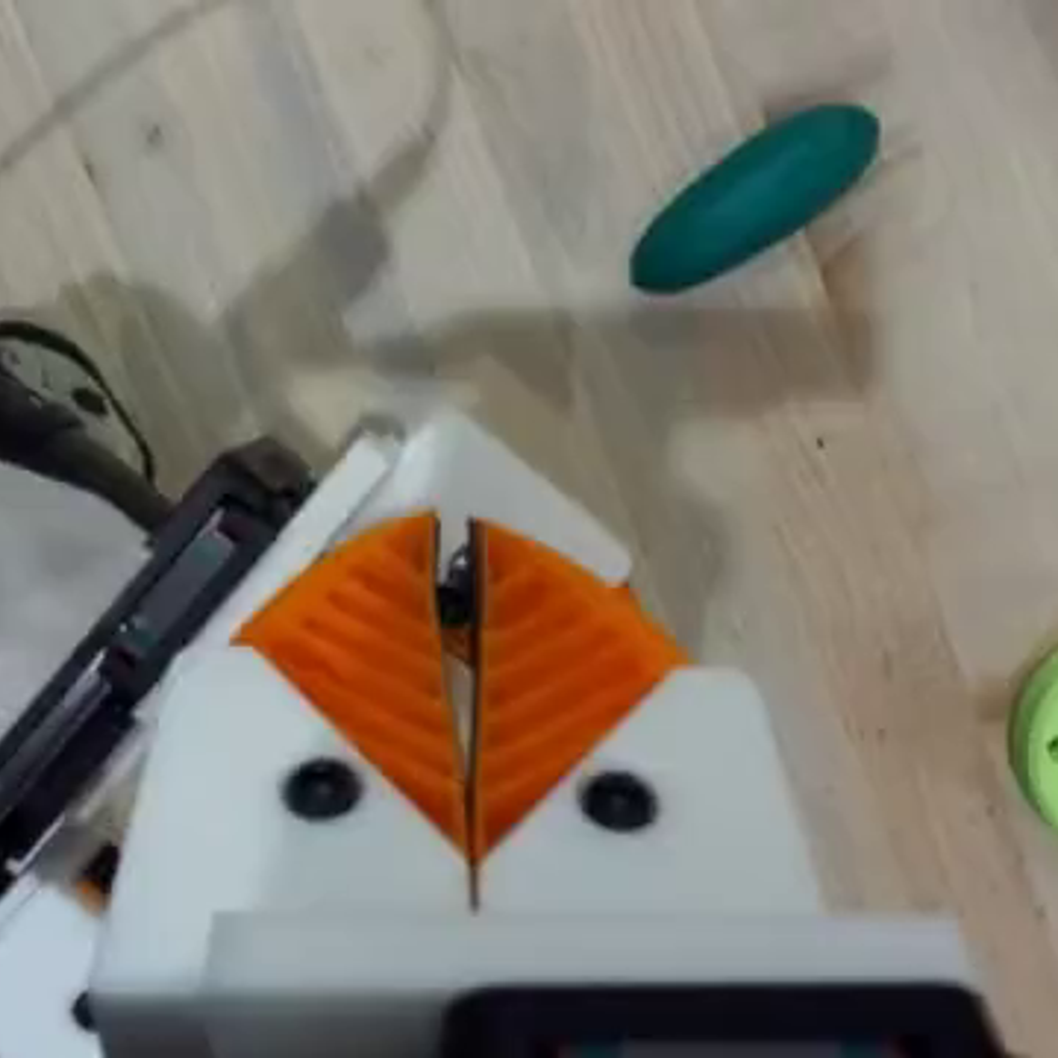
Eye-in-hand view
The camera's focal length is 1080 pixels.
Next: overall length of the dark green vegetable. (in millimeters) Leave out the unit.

92

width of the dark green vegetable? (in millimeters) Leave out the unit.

35

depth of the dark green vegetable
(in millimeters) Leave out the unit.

347

